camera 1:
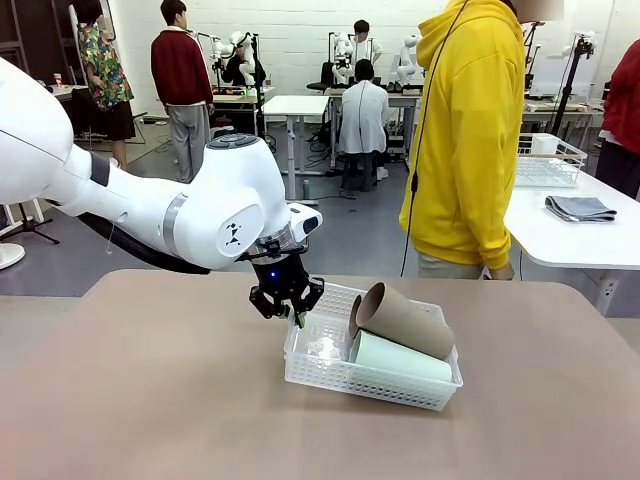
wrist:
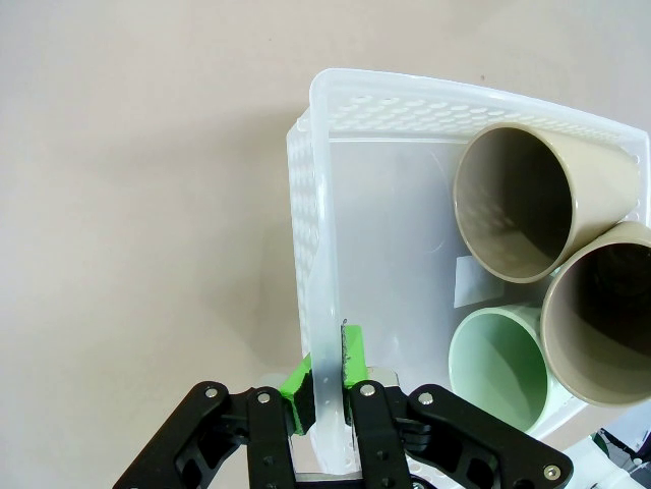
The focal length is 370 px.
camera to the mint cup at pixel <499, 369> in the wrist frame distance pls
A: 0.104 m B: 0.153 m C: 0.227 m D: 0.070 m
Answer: C
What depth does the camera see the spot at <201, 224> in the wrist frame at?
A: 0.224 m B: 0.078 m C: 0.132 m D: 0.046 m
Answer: A
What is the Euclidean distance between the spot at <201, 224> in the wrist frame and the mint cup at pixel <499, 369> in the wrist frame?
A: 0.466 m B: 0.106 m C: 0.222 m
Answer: C
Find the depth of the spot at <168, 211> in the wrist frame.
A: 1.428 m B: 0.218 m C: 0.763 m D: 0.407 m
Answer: B
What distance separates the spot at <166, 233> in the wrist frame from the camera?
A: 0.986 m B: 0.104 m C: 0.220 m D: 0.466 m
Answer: C
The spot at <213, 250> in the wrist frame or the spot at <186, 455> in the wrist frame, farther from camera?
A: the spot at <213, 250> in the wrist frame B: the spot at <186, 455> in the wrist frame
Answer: A
